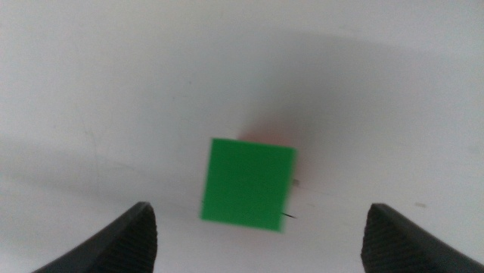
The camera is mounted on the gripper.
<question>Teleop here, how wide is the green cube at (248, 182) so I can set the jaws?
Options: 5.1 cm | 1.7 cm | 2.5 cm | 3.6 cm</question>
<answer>5.1 cm</answer>
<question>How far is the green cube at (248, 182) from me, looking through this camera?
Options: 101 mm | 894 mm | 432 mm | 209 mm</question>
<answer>209 mm</answer>
